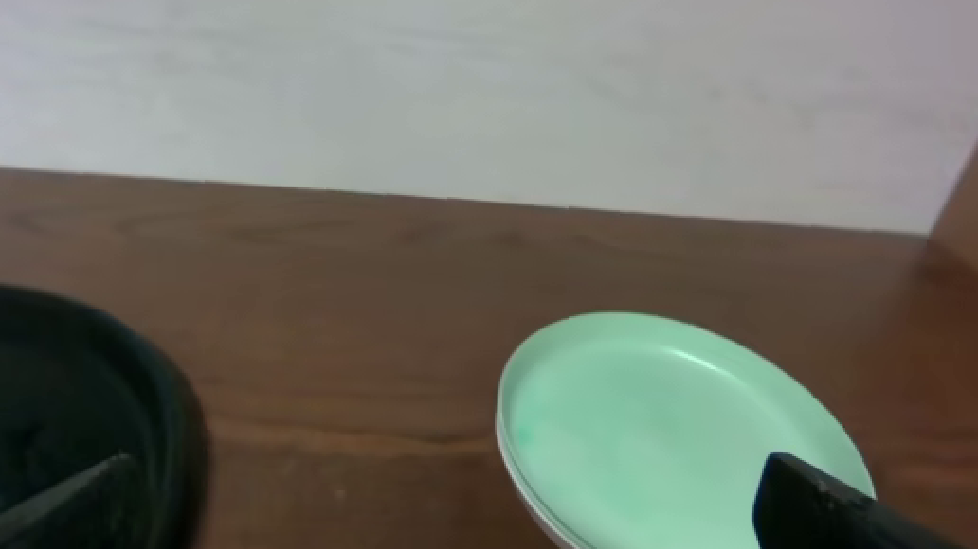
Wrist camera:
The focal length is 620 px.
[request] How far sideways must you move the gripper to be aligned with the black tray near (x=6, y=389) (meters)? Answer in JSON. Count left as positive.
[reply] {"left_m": 0.237}
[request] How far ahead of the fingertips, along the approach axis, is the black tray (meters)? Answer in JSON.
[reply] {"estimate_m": 0.203}
